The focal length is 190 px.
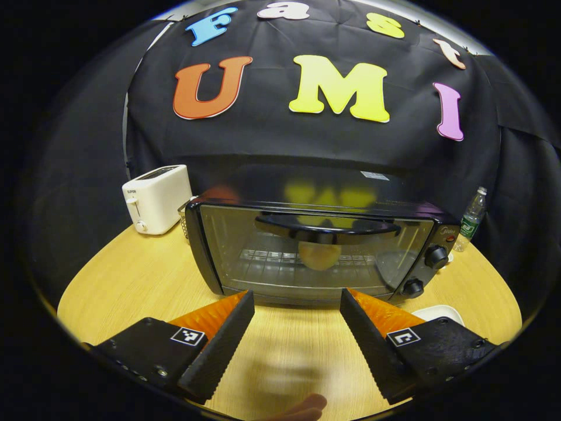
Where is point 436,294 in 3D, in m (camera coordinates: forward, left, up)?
(0.220, -0.283, -0.180)

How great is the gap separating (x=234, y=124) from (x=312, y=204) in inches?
18.87

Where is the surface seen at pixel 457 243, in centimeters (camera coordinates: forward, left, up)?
(32.6, -47.2, -10.0)

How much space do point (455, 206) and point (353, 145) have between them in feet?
1.776

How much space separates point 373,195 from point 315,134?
1.239ft

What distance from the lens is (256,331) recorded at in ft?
0.677

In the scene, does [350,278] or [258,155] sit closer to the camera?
[350,278]

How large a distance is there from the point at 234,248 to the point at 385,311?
0.163 m

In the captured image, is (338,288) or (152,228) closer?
(338,288)

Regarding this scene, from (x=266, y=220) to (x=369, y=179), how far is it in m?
0.204

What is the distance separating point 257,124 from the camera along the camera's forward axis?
1.651 ft

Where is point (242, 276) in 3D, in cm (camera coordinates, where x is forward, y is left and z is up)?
(22.2, 5.0, -9.5)

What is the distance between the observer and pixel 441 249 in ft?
0.502

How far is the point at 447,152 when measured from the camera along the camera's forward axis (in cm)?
44.2

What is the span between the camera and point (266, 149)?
20.75 inches

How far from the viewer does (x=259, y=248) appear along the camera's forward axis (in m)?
0.195

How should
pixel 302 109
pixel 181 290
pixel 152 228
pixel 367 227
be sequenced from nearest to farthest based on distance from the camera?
1. pixel 367 227
2. pixel 181 290
3. pixel 152 228
4. pixel 302 109

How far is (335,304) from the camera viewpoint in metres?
0.234

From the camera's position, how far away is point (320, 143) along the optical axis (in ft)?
1.662

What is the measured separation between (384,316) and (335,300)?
0.514 feet

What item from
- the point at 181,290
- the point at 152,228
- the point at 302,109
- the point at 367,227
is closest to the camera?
the point at 367,227

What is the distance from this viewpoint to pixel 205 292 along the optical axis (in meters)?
0.269

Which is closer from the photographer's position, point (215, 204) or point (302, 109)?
point (215, 204)
